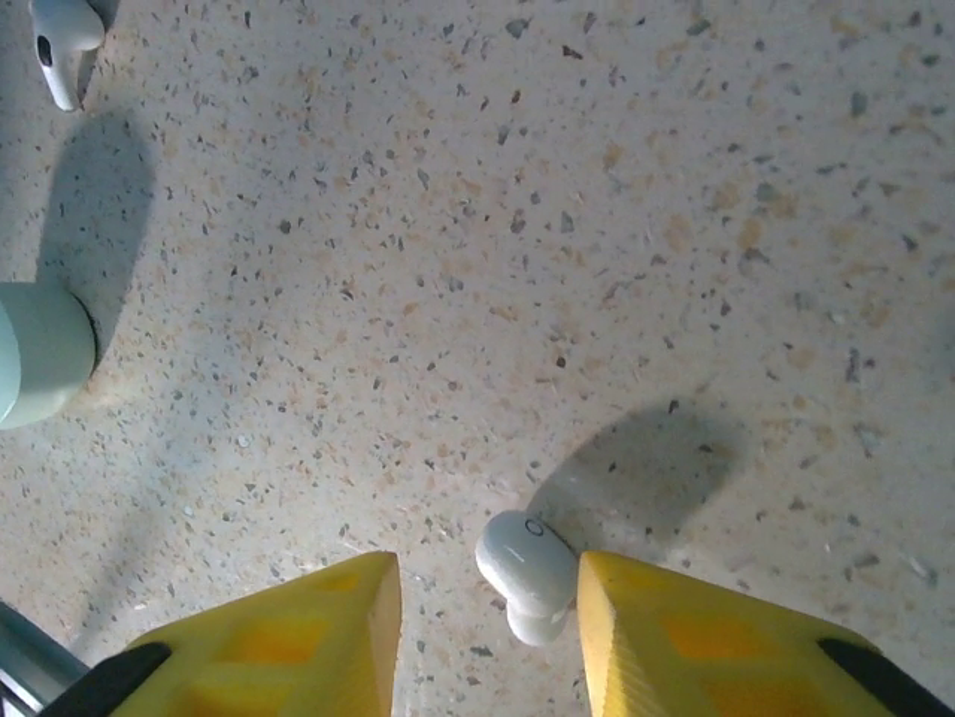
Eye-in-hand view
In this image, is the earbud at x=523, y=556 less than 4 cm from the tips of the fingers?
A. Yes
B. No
A.
